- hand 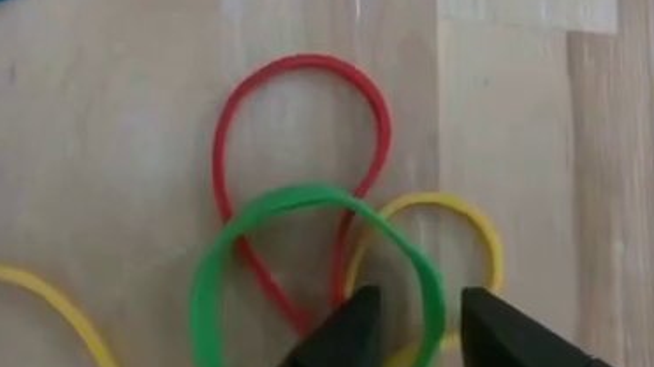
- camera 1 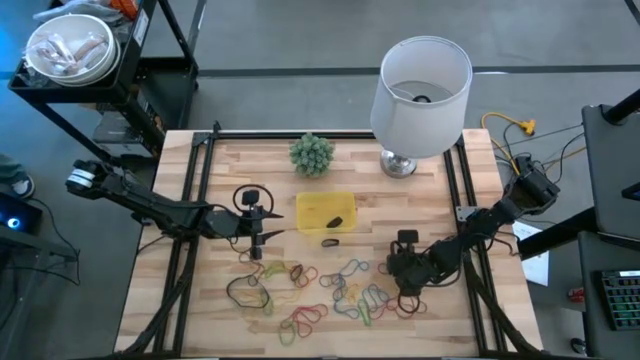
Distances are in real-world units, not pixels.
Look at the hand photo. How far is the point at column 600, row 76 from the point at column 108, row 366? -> 11.7 centimetres
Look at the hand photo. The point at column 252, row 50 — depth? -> 11.3 centimetres
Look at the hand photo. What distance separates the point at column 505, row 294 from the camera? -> 11.7 centimetres
